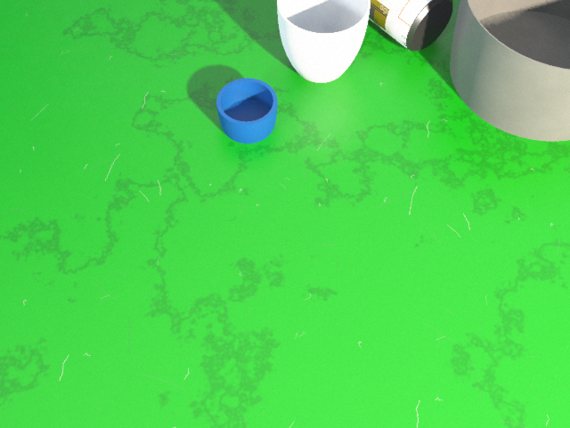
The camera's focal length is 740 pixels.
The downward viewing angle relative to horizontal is 58°.
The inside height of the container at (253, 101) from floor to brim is 25mm.
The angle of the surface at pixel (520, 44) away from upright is 90°.
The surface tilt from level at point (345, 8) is 81°.
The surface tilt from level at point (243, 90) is 87°.
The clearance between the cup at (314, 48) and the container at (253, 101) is 38mm.
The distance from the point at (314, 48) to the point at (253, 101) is 84mm.
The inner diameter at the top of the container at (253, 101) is 50mm.
